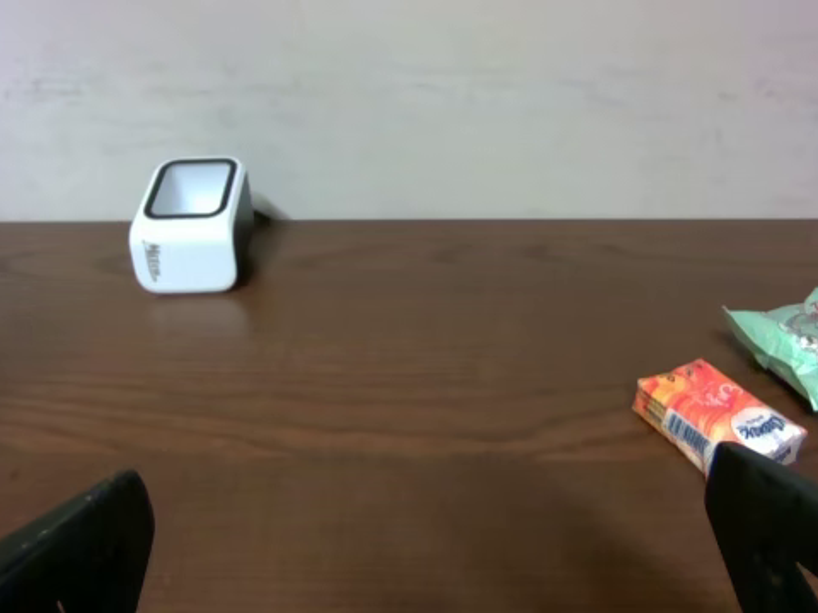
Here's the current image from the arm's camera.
> Fingertips to the green wipes pack: how far? (in centimetres)
Roughly 36.6 centimeters.
